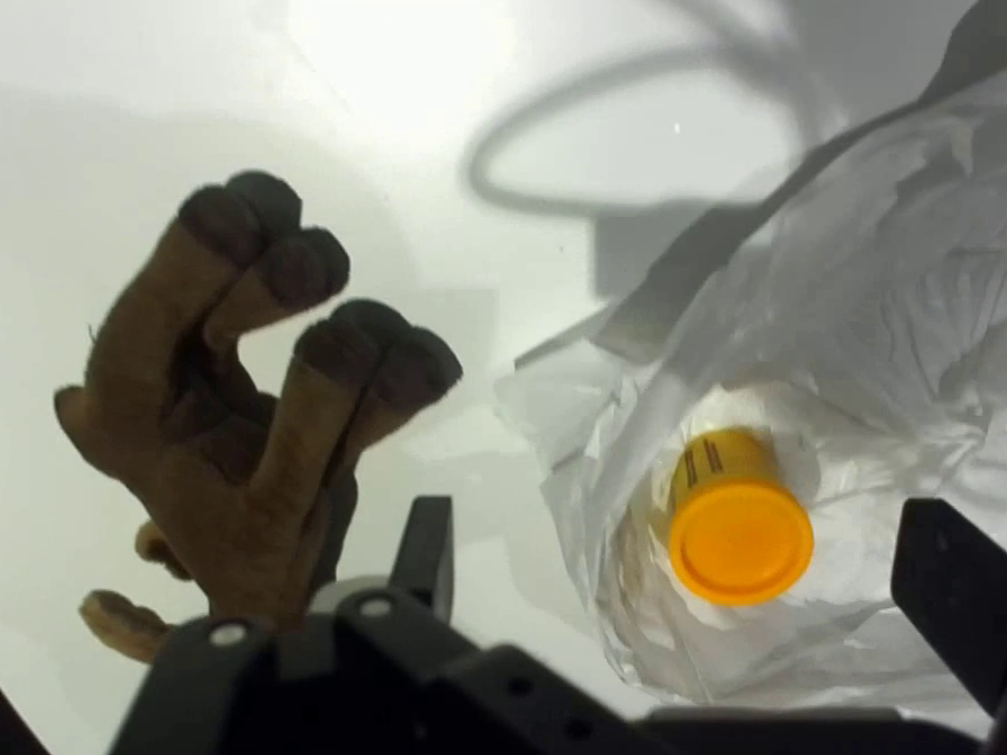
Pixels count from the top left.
To separate the yellow-orange cup from the plush by inserting the gripper between them, on which side of the yellow-orange cup does it enter in the image, right or left?
A) left B) right
A
From the camera's angle, does the yellow-orange cup head right if it's pushed at the plush?
A) yes B) no
B
Would pulling the plastic bag at <987, 303> to the left bring it closer to the centre of the photo?
A) yes B) no
A
